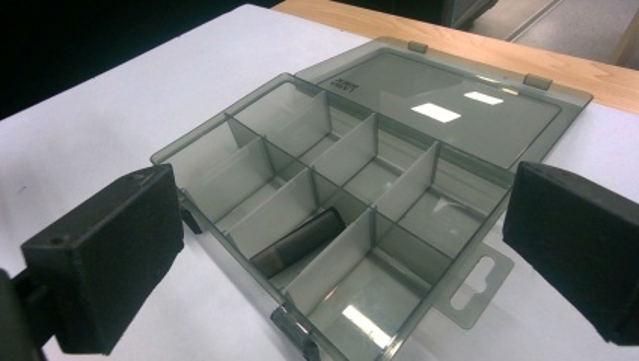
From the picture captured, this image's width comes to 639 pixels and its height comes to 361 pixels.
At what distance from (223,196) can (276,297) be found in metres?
0.10

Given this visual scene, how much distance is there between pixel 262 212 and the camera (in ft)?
0.61

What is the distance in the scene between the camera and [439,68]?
0.32 meters

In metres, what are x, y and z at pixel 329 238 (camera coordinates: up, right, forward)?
(-0.036, 0.006, 0.200)

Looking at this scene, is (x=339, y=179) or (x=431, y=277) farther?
(x=339, y=179)

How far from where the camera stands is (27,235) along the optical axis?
251mm

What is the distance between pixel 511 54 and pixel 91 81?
496 mm

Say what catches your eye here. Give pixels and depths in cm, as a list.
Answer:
- box (454, 113): 27.4 cm
- short dark cylinder (297, 242): 19.2 cm

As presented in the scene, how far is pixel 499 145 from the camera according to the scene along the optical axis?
0.799ft

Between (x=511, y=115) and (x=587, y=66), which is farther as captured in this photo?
(x=587, y=66)

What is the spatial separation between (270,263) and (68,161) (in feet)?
0.81

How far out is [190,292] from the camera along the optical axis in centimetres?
20.1

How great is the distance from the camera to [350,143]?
0.722 feet

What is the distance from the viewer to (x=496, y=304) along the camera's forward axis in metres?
0.17

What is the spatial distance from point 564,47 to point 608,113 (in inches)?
65.27

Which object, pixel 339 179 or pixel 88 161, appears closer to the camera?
pixel 339 179

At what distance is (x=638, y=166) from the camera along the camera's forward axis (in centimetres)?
21.6

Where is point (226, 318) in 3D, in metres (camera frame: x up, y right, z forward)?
(-0.079, -0.053, 0.187)
